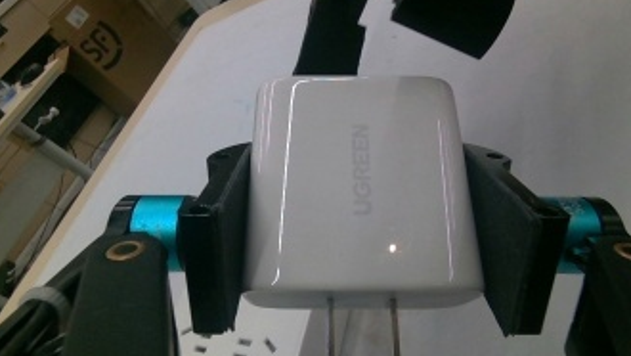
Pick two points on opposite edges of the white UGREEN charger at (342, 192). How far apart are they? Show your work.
Actual span: about 4.6 cm
Opposite edges: (251, 192), (467, 192)
Span in pixels = 467 - 251 = 216 px
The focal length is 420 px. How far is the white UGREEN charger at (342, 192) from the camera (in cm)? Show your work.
Distance = focal length * actual span / span in pixels = 420 * 4.6 / 216 = 8.9 cm
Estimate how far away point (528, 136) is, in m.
0.204
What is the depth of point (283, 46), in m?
0.419
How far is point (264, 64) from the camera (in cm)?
41.7
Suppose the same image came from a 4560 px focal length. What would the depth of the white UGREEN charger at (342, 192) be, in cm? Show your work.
Distance = focal length * actual span / span in pixels = 4560 * 4.6 / 216 = 97.1 cm
